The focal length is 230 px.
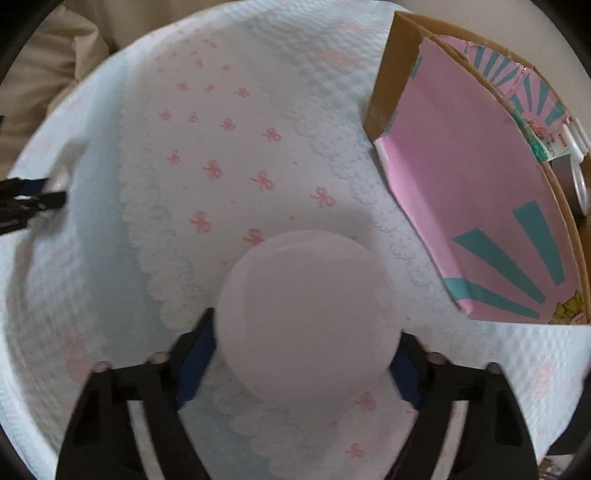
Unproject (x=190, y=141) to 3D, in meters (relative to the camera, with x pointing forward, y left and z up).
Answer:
(0.132, 0.074, 0.075)

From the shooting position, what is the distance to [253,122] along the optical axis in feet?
0.44

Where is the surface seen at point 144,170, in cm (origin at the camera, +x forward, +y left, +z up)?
(12.7, 10.8, 5.6)

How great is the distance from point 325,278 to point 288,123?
0.358 ft

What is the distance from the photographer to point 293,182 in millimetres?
123

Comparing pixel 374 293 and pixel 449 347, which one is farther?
pixel 449 347

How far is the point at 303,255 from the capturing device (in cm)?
8.0

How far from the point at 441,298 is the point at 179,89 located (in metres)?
0.26

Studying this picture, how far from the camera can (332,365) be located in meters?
0.07

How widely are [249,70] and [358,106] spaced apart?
0.337 ft

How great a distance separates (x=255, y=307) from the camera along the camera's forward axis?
0.250ft

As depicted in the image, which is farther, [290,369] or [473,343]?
[473,343]

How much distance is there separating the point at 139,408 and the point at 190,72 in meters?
0.29

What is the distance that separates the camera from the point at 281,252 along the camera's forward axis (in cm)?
8.0

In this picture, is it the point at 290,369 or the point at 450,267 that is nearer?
the point at 290,369

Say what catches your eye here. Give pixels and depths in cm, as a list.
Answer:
- box [480,192]: 7.1 cm
- round white lid [308,314]: 7.6 cm

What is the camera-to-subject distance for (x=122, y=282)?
109mm

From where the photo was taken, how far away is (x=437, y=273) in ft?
0.36
